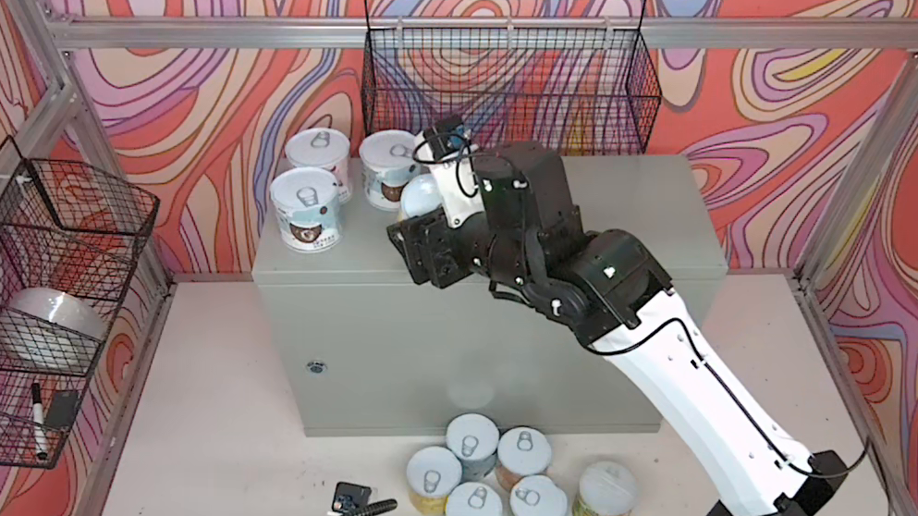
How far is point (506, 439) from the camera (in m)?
0.952
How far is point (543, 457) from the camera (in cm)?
93.2
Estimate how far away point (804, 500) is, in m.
0.564
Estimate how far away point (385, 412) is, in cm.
97.8
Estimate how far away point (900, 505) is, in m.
1.008
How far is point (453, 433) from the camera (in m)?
0.960
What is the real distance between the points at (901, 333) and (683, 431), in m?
0.698
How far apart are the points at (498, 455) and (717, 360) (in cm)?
46.2
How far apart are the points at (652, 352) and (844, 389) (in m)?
0.785
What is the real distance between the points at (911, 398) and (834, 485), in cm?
63.5
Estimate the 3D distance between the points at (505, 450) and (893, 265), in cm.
67.3
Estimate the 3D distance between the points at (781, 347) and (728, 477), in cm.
71.0
